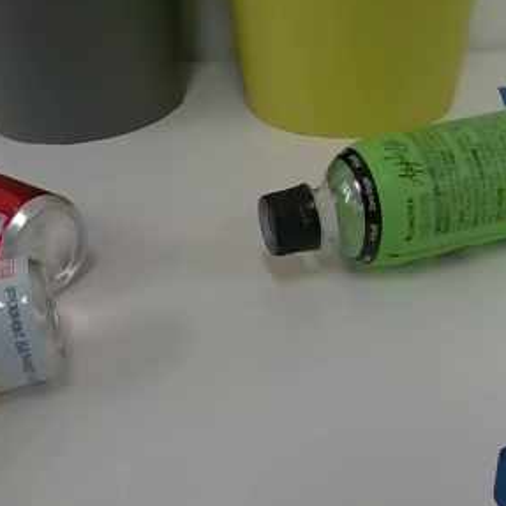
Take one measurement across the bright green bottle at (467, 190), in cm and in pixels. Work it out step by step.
Real size ≈ 6.3 cm
Endpoints: (451, 120), (481, 247)
Size in the image = sqrt((481 - 451)^2 + (247 - 120)^2) = 130 px
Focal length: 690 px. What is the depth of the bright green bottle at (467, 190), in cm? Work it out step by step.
Depth = focal length * real size / size in the image = 690 * 6.3 / 130 = 33.4 cm
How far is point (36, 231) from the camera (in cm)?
32.8
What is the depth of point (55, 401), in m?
0.29
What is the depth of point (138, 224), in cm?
40.2
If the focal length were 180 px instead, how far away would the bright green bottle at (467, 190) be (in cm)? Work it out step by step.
Depth = focal length * real size / size in the image = 180 * 6.3 / 130 = 8.7 cm
